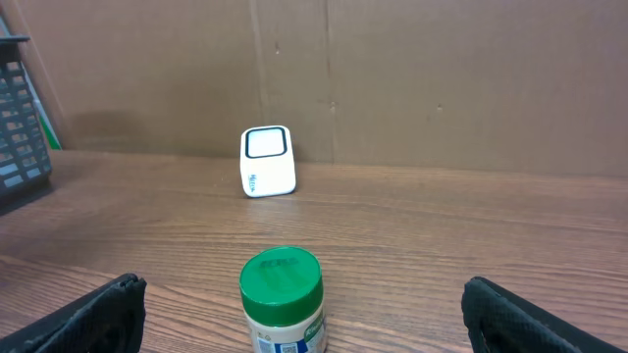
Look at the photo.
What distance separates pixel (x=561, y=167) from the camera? 53.7 centimeters
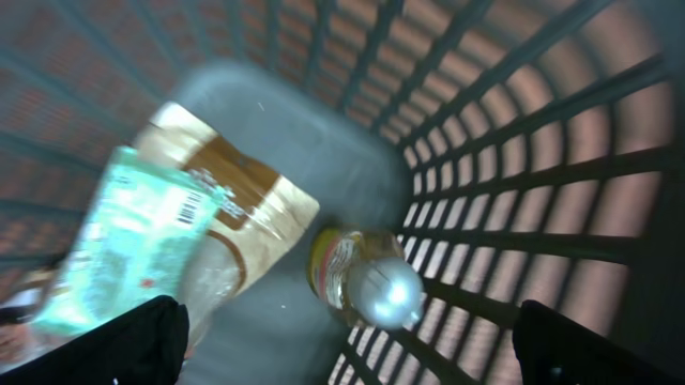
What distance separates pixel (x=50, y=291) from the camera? 22.2 centimeters
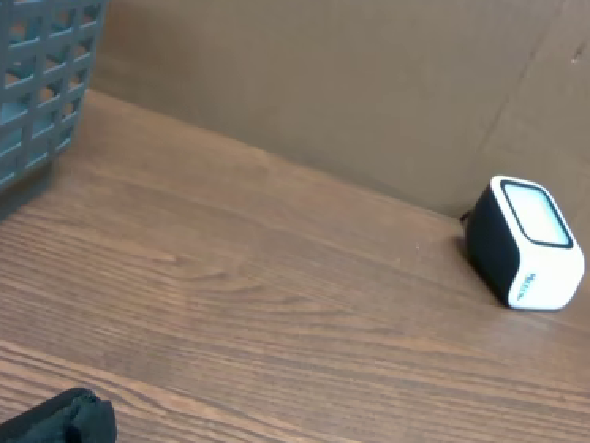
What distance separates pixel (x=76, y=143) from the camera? 50.7 centimeters
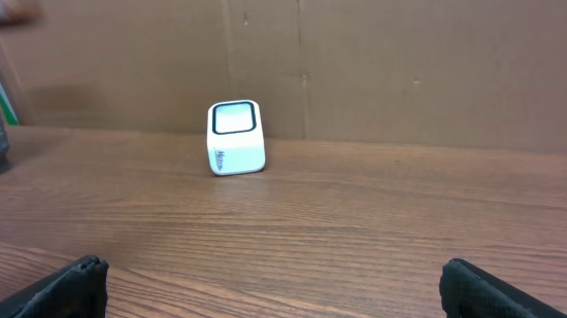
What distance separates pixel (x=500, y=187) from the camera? 45.9 centimeters
